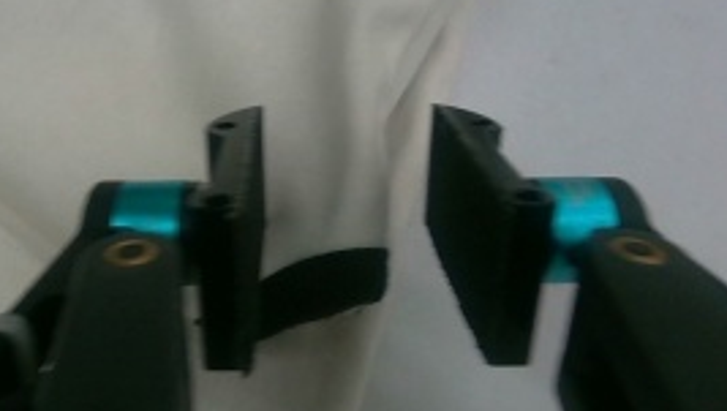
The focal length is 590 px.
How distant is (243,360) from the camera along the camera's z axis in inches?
3.20

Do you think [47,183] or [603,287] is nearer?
[603,287]

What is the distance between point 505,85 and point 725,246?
0.194 ft

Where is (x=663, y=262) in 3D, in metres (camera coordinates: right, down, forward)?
(0.033, 0.006, 0.071)

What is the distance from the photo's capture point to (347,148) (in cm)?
12.4

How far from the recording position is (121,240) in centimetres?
6.9

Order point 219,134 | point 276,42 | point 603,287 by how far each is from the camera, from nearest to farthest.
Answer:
point 603,287 < point 219,134 < point 276,42

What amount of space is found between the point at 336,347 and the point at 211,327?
0.043 m

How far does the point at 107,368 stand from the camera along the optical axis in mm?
51

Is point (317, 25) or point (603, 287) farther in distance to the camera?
point (317, 25)

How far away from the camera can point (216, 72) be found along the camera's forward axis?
0.136 m

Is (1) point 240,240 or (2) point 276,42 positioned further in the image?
(2) point 276,42

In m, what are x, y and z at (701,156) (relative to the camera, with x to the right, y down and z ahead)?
(0.078, -0.012, 0.149)

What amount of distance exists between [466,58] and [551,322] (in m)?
0.072

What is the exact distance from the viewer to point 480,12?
0.161m

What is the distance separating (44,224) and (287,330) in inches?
2.09

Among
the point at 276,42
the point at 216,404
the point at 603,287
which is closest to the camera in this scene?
the point at 603,287

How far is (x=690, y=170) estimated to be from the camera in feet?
0.482

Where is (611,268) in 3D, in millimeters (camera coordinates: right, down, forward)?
(27, 7, 70)

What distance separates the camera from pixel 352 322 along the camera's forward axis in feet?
0.383

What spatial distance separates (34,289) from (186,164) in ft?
0.205

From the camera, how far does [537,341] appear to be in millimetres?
119

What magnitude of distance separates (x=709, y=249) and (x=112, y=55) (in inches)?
5.69
